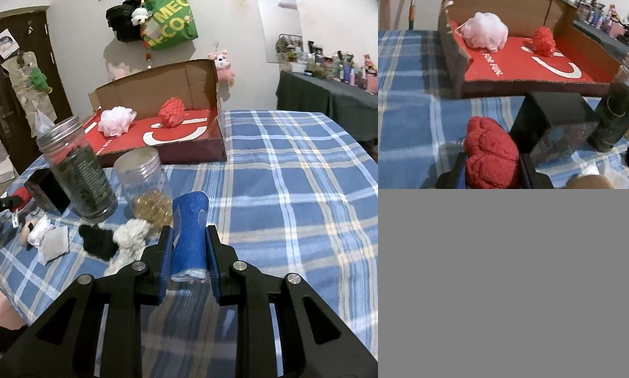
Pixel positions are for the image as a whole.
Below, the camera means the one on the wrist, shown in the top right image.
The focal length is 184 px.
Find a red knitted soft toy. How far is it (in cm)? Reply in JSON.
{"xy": [492, 163], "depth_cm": 10.4}
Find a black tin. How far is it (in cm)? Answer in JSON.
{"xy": [553, 126], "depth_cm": 13.3}
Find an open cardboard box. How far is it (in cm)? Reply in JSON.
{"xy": [523, 71], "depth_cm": 32.0}
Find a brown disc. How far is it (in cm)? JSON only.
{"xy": [590, 186], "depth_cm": 13.6}
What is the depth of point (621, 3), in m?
1.352
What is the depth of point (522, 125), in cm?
16.5
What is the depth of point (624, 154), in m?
0.223
